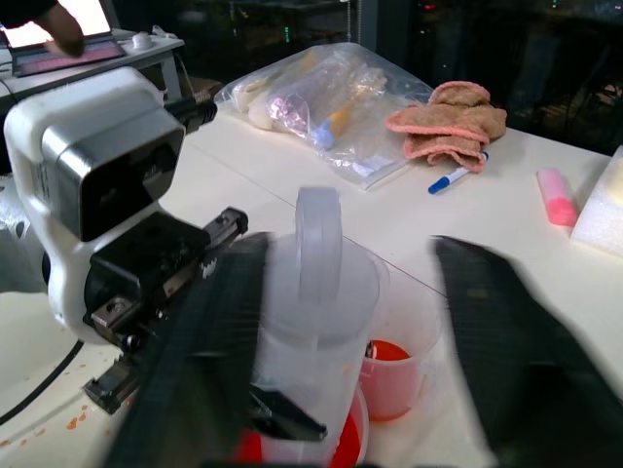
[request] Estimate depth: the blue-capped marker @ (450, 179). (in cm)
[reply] 50.0 cm
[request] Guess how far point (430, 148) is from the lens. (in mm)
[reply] 511 mm
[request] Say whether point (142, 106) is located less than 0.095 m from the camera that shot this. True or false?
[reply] false
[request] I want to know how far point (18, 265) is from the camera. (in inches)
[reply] 6.6 in
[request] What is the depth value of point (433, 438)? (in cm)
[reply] 27.3 cm
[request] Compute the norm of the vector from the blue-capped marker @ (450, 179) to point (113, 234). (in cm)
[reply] 44.4 cm
